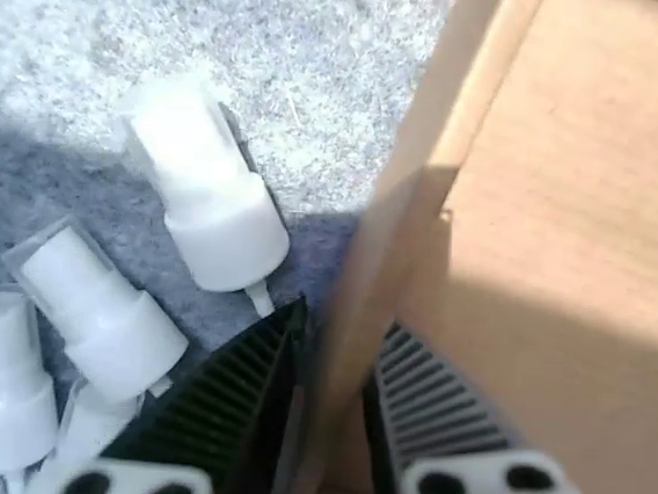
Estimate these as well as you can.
Along the camera's viewing axis, the surface at <119, 13> is 10.7 cm out.
The z-distance from the camera to the surface at <254, 11> is 10.7 cm.
Relative to the camera, the surface at <30, 370> sits at a depth of 12.2 cm.
